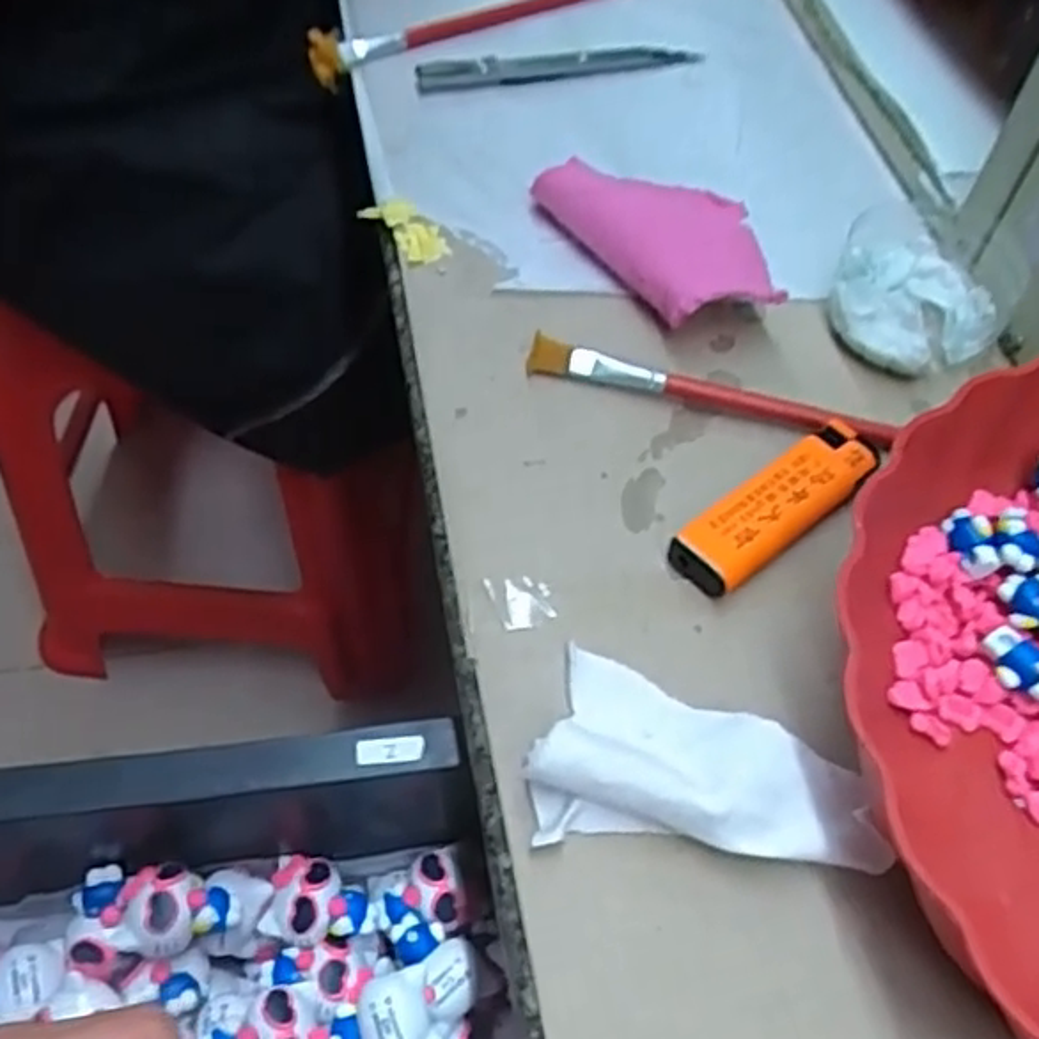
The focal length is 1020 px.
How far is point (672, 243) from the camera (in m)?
0.383
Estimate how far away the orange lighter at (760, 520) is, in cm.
32.6
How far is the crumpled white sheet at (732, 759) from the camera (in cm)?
27.3
